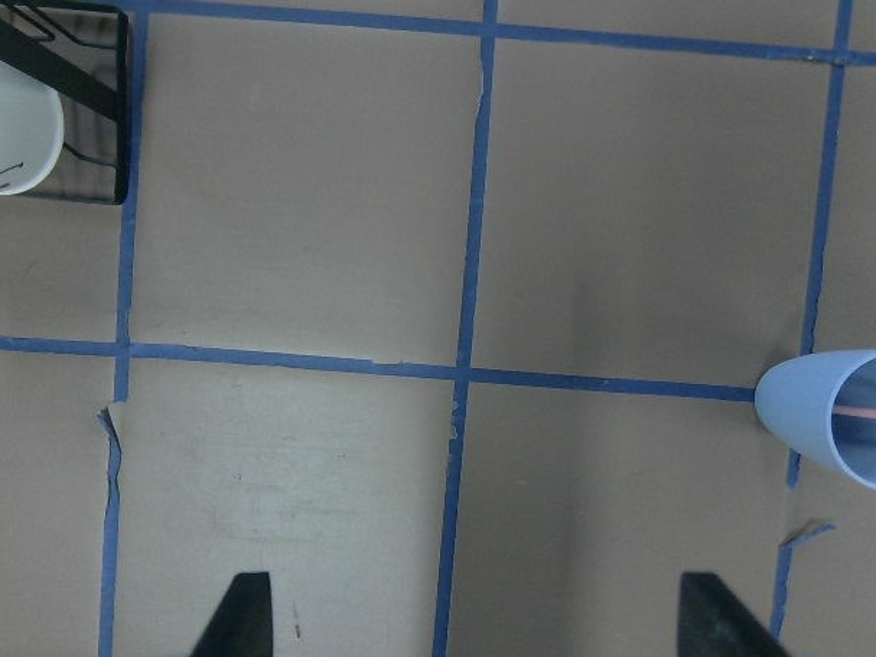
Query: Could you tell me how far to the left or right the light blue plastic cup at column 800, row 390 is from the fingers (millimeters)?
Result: 218 mm right, approximately.
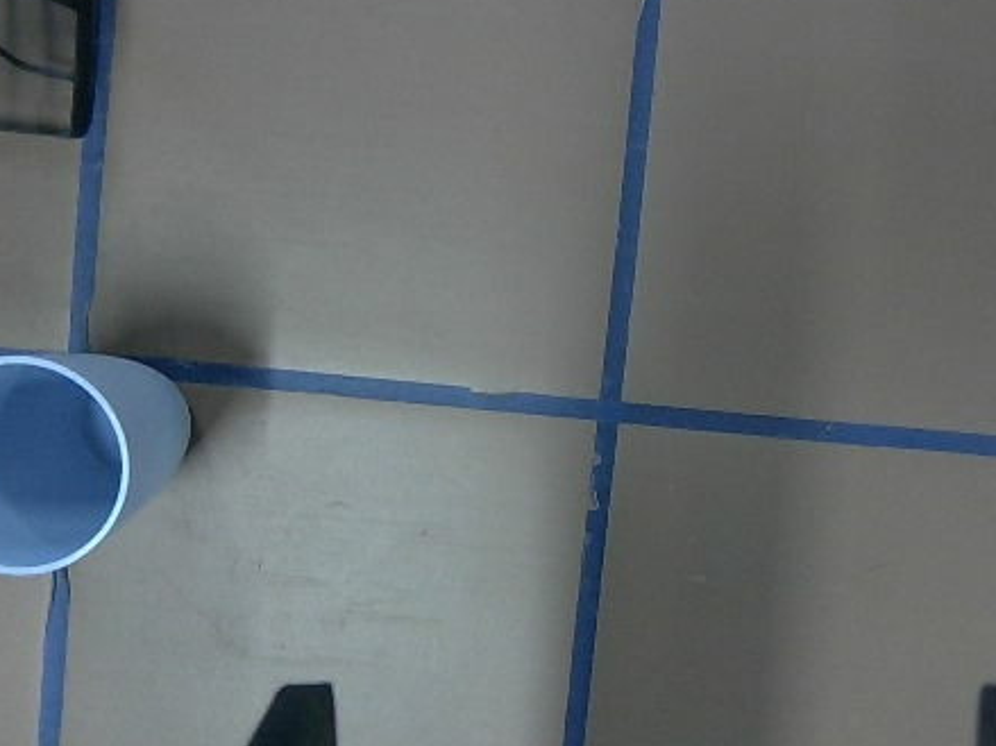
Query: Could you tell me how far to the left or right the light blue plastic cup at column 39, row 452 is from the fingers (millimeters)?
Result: 239 mm left, approximately.
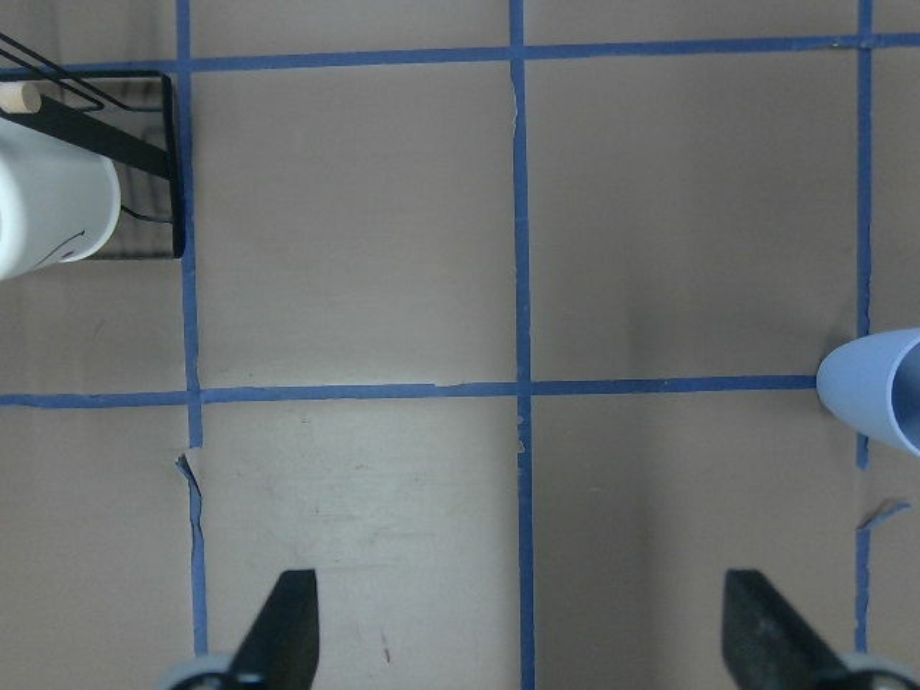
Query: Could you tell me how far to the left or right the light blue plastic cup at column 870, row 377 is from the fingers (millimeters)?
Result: 224 mm right, approximately.
